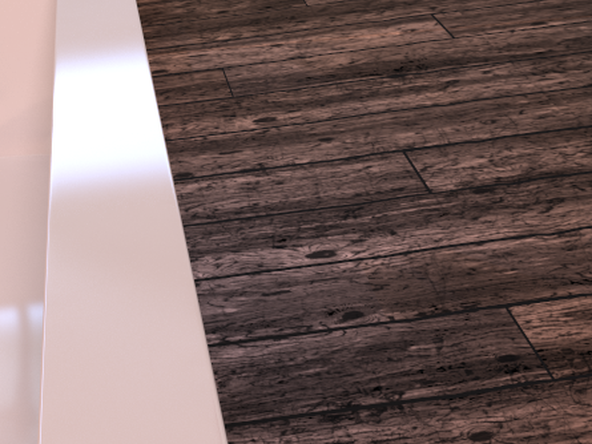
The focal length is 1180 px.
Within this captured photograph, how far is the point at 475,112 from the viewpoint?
264cm

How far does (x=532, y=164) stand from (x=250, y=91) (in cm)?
76

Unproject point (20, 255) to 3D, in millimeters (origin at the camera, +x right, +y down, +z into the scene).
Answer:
(-374, 47, 1581)

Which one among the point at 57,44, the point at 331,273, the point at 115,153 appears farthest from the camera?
the point at 331,273

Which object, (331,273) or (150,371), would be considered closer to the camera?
(150,371)

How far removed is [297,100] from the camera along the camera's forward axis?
277 centimetres

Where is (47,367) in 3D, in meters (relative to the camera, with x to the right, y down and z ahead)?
(-0.15, 0.09, 0.70)

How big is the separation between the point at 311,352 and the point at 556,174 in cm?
74

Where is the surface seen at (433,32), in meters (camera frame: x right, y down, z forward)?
(0.36, -0.50, 3.13)

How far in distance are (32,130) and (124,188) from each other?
102 cm

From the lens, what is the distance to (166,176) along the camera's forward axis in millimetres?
916

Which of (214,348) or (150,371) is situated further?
(214,348)

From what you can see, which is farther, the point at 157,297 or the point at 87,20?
the point at 87,20

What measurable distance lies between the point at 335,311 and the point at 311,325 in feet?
0.18

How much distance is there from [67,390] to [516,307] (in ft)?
4.45

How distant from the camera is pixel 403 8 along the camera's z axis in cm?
332

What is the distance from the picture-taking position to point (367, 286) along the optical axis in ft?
6.64

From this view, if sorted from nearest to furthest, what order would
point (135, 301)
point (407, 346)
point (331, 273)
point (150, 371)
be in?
point (150, 371)
point (135, 301)
point (407, 346)
point (331, 273)

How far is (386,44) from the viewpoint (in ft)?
10.1

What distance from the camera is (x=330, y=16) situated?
331 centimetres

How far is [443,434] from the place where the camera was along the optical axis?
168 cm

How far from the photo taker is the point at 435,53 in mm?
2985

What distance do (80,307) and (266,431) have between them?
98 cm
